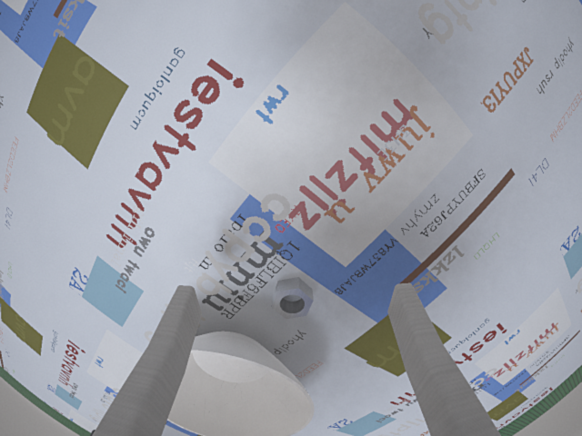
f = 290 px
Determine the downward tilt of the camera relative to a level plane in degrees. 67
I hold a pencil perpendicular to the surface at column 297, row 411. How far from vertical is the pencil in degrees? 59
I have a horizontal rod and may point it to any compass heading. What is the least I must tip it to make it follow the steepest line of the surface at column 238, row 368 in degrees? 0
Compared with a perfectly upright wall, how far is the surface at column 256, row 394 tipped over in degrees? 38
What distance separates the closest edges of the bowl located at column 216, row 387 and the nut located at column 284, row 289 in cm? 1.8
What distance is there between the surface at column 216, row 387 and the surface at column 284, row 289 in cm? 8.9
